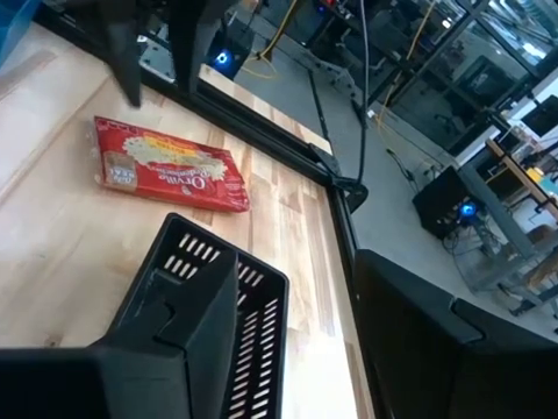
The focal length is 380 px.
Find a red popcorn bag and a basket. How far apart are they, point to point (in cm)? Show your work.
Red popcorn bag: at (163, 168), depth ≈ 38.3 cm
Basket: at (186, 246), depth ≈ 29.9 cm
Difference in the image plane ≈ 8.2 cm
Depth difference = 38.3 − 29.9 = 8.4 cm
Distance = √(difference in the image plane² + depth difference²) = √(8.2² + 8.4²) = 11.7 cm
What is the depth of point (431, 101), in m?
4.323
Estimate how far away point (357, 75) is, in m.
4.551
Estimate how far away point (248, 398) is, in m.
0.255
